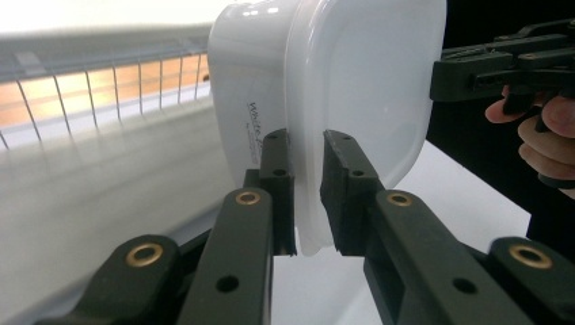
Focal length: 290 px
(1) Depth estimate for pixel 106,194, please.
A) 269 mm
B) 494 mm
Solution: A) 269 mm
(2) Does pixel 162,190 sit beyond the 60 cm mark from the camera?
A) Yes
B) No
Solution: B) No
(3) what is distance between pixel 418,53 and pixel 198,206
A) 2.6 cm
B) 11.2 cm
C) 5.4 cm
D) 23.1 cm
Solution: D) 23.1 cm
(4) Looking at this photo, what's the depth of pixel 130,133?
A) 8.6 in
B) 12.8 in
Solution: B) 12.8 in
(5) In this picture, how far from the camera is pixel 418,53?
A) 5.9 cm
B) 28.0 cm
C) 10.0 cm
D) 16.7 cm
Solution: D) 16.7 cm
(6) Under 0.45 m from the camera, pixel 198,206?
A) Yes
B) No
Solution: A) Yes
